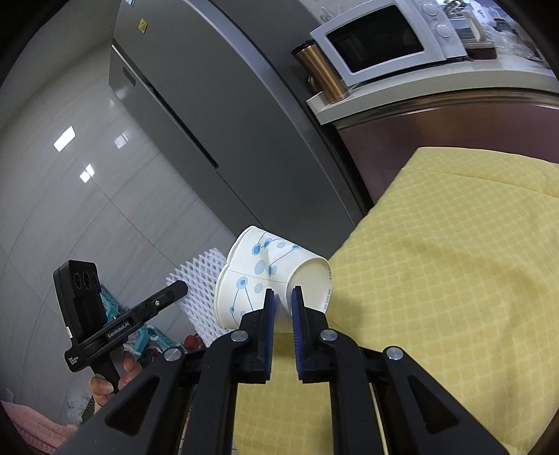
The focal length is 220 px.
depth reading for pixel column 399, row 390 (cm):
4.6
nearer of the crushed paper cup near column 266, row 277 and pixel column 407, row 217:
crushed paper cup near column 266, row 277
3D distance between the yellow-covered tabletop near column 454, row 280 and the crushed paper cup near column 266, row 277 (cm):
14.9
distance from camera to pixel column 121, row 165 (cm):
93.8
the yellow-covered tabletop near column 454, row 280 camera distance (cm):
12.8
